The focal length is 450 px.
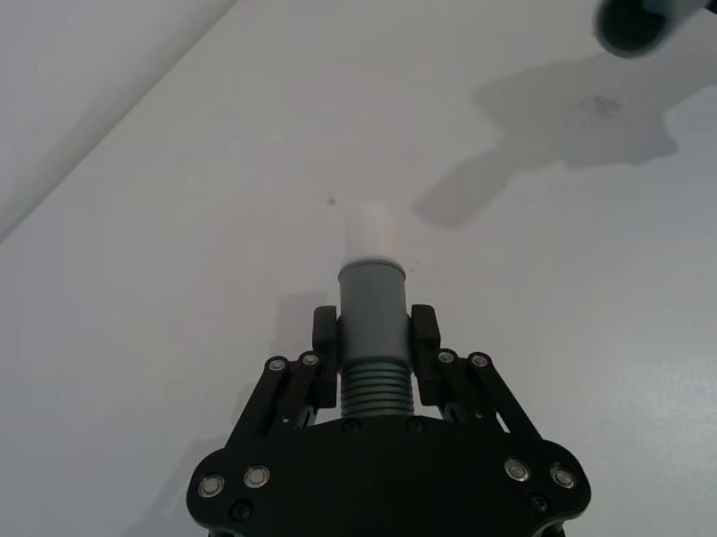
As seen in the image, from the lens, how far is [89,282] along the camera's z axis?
25.7 cm

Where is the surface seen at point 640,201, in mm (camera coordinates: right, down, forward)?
(156, -37, 247)

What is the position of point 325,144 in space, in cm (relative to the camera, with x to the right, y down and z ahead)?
(-2.2, -8.1, 29.4)

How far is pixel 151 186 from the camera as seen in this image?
29.0 centimetres

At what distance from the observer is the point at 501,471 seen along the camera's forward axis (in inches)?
3.71

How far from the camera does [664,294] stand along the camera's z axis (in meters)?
0.220

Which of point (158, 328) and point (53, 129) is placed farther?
point (53, 129)

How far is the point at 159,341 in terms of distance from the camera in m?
0.235

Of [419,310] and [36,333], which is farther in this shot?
[36,333]

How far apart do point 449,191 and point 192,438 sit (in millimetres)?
189

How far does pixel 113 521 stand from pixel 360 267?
0.516 ft

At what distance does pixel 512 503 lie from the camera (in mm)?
87

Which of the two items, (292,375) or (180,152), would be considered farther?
(180,152)

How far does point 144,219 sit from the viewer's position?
0.277m

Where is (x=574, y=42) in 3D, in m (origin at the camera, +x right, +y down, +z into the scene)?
(0.153, -0.160, 0.315)

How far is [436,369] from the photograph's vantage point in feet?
0.464

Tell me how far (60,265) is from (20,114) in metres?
0.110

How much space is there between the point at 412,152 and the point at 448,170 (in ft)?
0.088

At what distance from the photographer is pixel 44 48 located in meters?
0.290

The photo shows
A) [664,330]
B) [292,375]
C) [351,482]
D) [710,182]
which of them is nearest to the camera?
[351,482]

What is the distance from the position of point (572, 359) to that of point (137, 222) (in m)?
0.256

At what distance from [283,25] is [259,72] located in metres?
0.060

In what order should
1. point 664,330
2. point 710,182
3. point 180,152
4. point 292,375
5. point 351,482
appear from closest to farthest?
point 351,482 → point 292,375 → point 664,330 → point 710,182 → point 180,152
